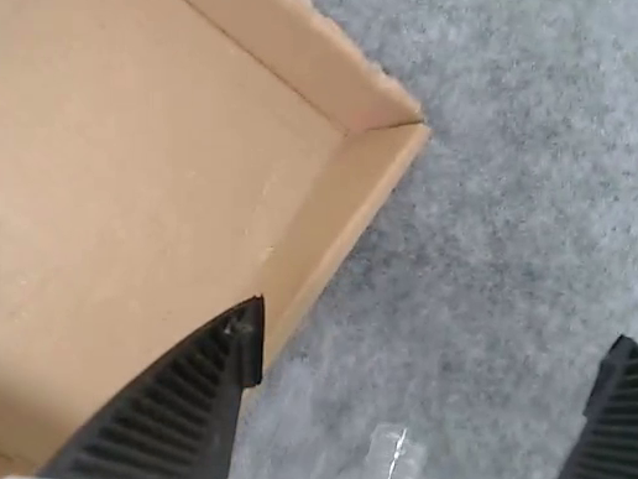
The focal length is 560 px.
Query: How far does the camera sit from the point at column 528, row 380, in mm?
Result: 215 mm
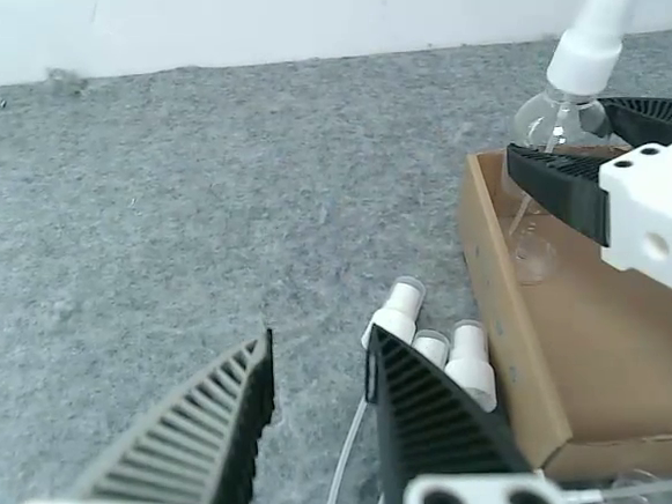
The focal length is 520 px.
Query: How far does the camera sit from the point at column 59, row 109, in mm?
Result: 455 mm
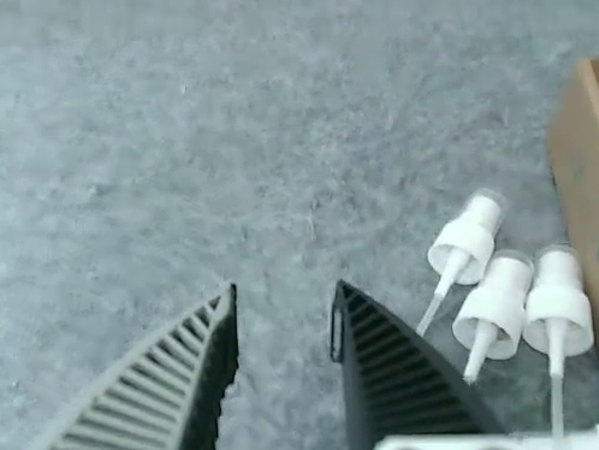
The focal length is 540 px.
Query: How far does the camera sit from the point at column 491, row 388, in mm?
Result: 208 mm
